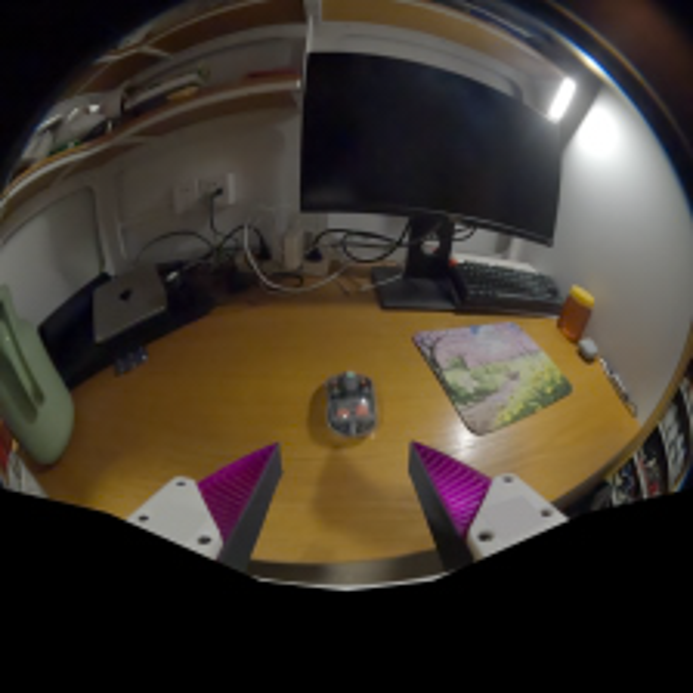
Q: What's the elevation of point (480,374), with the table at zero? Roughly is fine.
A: about 0 cm
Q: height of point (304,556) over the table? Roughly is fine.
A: about 0 cm
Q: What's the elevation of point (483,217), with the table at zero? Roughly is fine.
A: about 20 cm
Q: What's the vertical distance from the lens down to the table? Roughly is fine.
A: about 27 cm
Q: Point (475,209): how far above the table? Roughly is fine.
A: about 21 cm
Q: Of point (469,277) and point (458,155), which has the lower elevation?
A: point (469,277)
